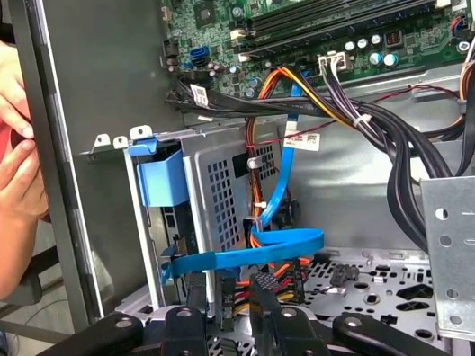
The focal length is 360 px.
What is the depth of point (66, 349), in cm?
9.0
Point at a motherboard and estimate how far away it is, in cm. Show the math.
Location: (257, 1)
Edge pixels: (162, 15), (470, 15)
Size in the image = 470 − 162 = 308 px
Actual size ≈ 25.0 cm
Depth = focal length × actual size ÷ size in the image = 360 × 25.0 ÷ 308 = 29.2 cm
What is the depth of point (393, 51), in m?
0.25
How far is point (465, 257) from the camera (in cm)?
12.5
